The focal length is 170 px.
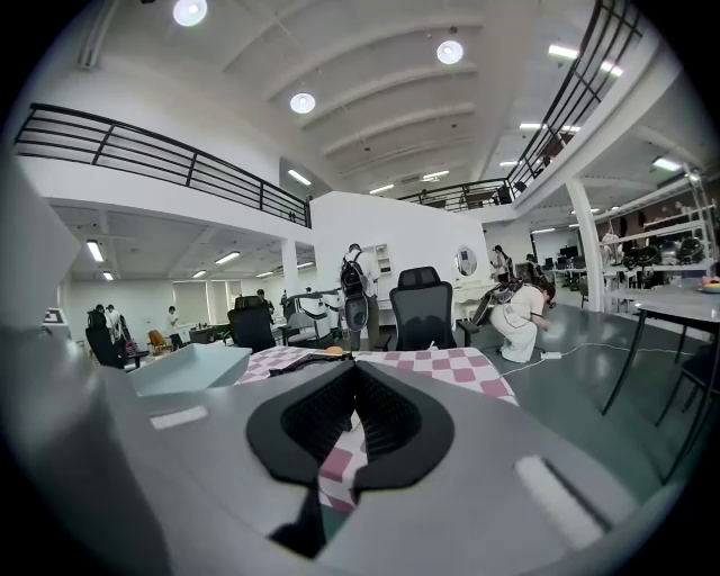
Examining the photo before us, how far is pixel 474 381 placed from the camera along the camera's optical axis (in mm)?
402

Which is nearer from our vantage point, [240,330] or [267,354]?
[267,354]

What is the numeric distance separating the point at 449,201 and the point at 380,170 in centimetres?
377.5

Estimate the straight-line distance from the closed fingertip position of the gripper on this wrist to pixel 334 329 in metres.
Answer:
3.647

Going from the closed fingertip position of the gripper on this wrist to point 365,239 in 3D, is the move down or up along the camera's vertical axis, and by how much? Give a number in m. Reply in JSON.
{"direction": "up", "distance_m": 1.063}

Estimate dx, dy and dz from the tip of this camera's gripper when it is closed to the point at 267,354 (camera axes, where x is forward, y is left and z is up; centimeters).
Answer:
(78.3, 52.2, -37.0)

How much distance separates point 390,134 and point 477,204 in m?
3.939

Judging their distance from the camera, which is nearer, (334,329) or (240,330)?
(240,330)

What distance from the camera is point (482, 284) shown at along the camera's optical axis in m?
2.884

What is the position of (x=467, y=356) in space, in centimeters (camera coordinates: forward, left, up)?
(56.2, -42.6, -28.3)

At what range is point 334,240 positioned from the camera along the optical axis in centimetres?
416.3

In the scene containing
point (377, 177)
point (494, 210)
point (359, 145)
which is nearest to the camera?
point (494, 210)

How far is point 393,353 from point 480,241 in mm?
3490

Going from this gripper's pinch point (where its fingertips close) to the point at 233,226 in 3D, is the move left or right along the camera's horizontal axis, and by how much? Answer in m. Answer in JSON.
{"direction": "left", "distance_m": 2.165}

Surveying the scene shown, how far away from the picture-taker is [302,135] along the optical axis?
462.2 centimetres

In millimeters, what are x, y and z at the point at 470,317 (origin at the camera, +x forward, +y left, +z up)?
(2845, -2152, -659)

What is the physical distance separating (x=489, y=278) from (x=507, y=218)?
258.2cm

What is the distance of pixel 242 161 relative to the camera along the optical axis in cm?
293.3

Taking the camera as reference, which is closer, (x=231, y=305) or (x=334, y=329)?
(x=334, y=329)

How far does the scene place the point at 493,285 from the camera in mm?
2648

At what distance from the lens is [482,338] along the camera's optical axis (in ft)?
7.526

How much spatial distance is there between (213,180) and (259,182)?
3.713 feet

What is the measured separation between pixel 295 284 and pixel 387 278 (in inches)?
80.70

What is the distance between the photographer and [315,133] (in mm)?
4694

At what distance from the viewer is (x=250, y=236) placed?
361.2 centimetres

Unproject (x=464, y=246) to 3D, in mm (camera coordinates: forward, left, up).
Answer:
(3112, -2185, 740)

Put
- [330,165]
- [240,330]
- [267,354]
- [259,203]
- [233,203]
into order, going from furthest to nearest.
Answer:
[330,165], [259,203], [233,203], [240,330], [267,354]
